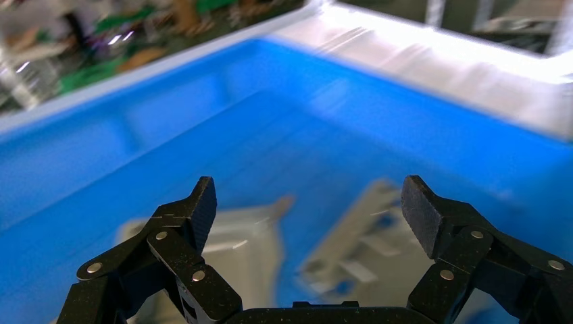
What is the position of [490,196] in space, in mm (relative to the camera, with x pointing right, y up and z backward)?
(195, -30, -280)

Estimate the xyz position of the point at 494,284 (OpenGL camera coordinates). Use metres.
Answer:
(0.072, -0.041, -0.101)

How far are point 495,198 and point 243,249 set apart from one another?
241 millimetres

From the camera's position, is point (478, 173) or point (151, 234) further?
point (478, 173)

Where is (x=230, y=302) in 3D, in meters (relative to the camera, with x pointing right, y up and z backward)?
(-0.015, -0.037, -0.079)

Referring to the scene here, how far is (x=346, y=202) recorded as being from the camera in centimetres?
29.8

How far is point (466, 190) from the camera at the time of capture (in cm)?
29.0

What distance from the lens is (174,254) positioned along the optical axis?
0.316ft

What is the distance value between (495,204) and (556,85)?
274 millimetres

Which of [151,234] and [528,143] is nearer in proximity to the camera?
[151,234]

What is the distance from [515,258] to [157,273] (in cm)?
12.2

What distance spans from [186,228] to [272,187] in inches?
8.03

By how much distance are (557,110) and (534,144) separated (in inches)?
7.47

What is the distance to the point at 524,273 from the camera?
0.305ft

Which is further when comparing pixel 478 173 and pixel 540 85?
pixel 540 85

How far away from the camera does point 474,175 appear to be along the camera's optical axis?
0.295m

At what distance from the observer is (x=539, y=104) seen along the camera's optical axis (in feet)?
1.275

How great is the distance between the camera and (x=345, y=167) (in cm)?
33.5

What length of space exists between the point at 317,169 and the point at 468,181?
155 mm

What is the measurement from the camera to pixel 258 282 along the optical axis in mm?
241

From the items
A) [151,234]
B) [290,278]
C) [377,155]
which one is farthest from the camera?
[377,155]

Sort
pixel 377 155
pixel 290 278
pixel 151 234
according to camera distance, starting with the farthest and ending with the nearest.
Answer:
pixel 377 155
pixel 290 278
pixel 151 234

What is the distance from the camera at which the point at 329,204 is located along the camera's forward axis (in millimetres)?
298
